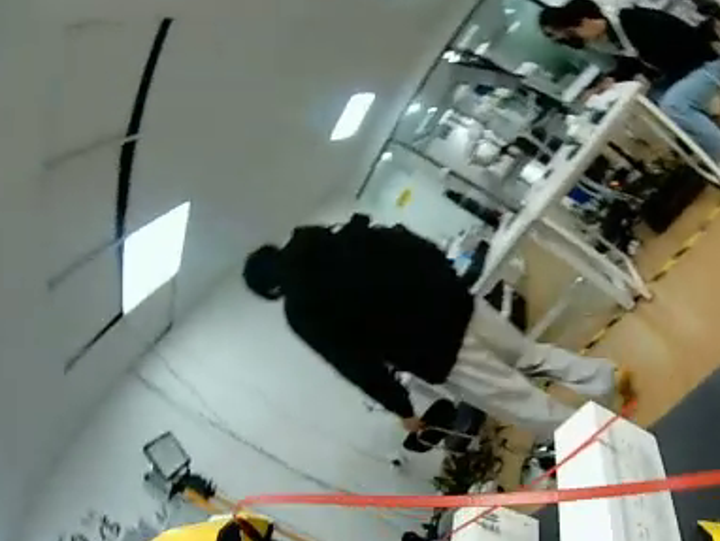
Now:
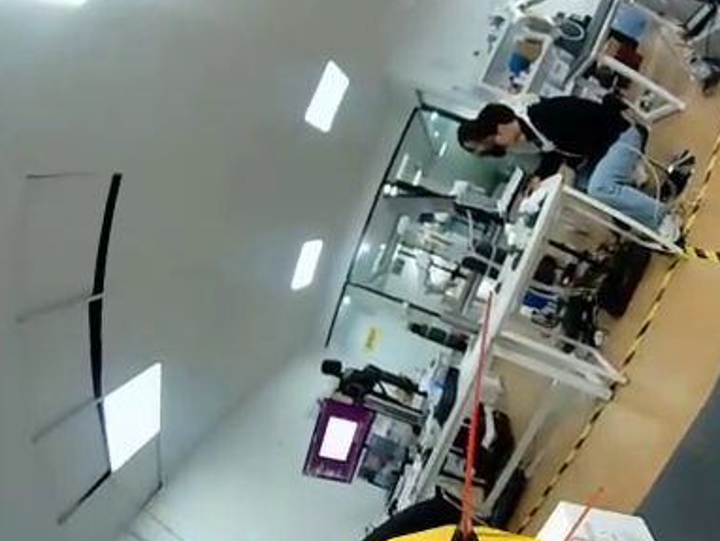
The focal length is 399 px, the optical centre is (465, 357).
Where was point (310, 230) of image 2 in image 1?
[361, 83]
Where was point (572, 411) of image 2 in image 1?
[591, 312]
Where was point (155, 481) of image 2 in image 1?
[166, 322]
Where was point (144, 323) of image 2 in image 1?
[177, 163]
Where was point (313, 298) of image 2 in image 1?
[353, 150]
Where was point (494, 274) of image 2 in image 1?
[545, 159]
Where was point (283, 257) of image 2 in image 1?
[329, 107]
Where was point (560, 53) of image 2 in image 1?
out of view
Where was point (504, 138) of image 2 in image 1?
[585, 32]
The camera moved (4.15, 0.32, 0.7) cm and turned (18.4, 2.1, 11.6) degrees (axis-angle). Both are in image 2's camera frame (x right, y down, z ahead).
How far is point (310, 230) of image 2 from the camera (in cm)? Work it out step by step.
In image 1: (361, 83)
Lens distortion: too large to triangulate
Estimated depth ≈ 400.6 cm
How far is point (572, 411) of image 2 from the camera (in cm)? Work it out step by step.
In image 1: (591, 312)
Lens distortion: small
With the camera's turn undone = (591, 312) rotated by (-18.4, -2.1, -11.6) degrees = (577, 417)
Parallax in y = 417 - 411 = 6 px, too small to triangulate
Estimated depth ≈ 236.2 cm
